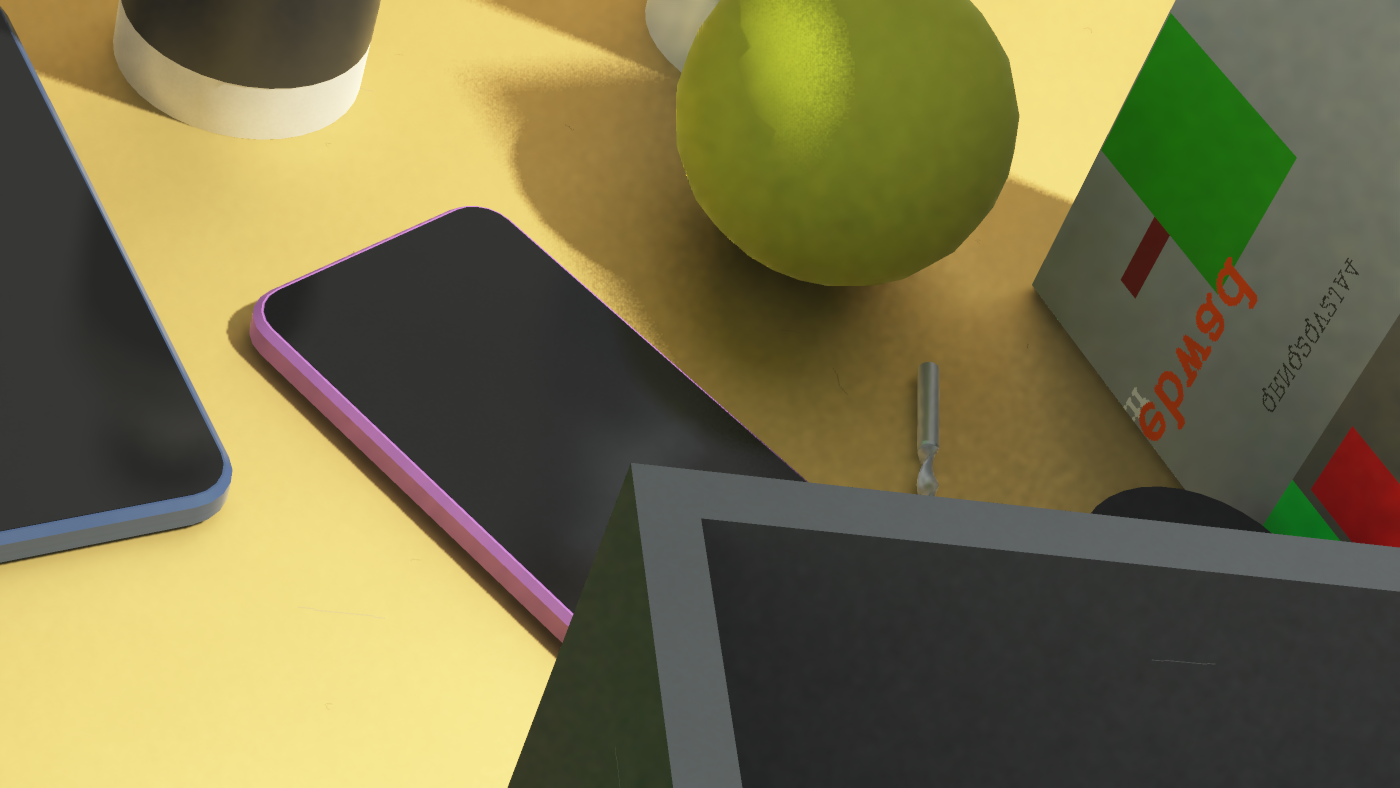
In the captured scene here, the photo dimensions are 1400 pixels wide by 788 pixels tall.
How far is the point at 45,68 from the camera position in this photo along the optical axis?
56.3cm

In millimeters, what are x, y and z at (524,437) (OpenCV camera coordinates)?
(-36, 9, 511)

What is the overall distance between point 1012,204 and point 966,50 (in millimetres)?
90

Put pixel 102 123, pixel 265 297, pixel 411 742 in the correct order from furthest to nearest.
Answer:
pixel 102 123 > pixel 265 297 > pixel 411 742

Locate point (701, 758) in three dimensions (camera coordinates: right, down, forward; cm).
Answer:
(0.0, 4.7, 32.0)

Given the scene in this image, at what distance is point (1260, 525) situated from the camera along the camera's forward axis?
540 millimetres

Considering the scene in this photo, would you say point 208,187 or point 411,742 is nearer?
point 411,742

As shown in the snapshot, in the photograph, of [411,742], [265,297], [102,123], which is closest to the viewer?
[411,742]

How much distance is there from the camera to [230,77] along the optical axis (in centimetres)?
55.3

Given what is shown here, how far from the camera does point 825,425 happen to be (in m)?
0.55

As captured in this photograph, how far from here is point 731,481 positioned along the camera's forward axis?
14.05 inches

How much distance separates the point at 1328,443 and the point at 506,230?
0.606 ft

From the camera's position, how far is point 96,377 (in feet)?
1.61

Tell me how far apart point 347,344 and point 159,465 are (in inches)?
2.13

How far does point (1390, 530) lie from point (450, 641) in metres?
0.20

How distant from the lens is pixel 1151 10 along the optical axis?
0.72 meters

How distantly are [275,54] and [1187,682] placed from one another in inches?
10.32

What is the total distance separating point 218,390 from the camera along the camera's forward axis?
0.51m

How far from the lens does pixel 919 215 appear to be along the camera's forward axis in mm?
546

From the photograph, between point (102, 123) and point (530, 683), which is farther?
point (102, 123)

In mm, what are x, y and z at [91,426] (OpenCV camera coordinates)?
(-117, 6, 481)

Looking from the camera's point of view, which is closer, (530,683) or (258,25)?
(530,683)

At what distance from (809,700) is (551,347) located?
16.7 cm
